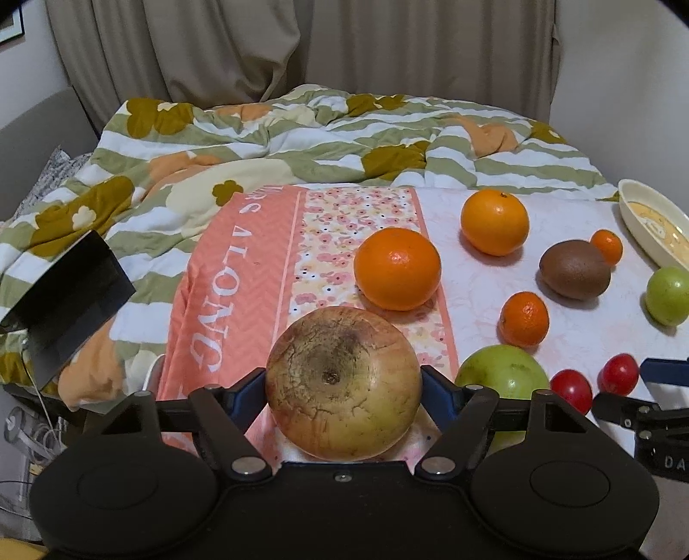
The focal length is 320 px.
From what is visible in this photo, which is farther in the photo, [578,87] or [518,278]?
[578,87]

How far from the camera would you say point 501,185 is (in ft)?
2.21

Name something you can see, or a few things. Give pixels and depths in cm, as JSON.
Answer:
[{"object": "pink patterned cloth", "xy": [240, 275], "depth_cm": 23.5}, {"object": "big russet apple", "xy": [343, 383], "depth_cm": 11.9}]

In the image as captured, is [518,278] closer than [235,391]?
No

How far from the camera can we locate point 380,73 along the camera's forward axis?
3.671 feet

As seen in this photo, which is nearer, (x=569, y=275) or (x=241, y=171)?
(x=569, y=275)

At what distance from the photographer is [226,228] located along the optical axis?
0.865ft

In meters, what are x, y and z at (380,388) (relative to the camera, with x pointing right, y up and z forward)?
(0.014, -0.033, 0.117)

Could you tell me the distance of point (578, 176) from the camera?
26.86 inches

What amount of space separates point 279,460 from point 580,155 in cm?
114.1

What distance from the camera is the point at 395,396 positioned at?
0.12 m

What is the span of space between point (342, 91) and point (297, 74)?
221 millimetres

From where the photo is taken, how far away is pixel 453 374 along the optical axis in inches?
7.28

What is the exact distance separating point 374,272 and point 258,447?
123 mm

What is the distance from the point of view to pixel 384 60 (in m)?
1.07

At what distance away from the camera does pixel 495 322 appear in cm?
20.7

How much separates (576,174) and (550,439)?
95.4 centimetres

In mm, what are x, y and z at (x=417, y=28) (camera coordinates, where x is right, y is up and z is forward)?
(293, 1095, 929)
